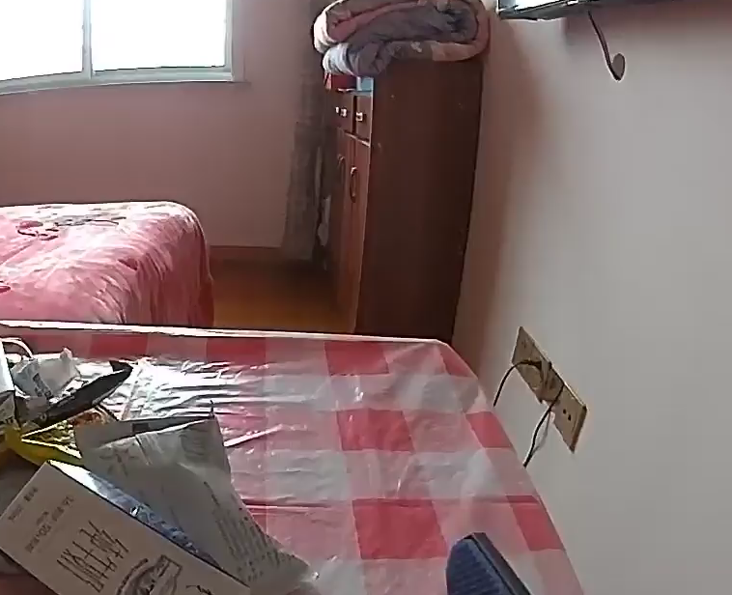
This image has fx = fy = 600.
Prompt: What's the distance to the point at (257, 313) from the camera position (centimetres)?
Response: 217.7 centimetres.

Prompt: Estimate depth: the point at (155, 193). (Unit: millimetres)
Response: 2636 millimetres.

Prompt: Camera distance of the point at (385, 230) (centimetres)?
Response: 170.3 centimetres.

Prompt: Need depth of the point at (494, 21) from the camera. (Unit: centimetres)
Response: 145.7 centimetres.

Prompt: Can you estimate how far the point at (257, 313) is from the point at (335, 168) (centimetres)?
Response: 65.2 centimetres.

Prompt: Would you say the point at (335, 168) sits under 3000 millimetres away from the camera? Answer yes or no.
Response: Yes.

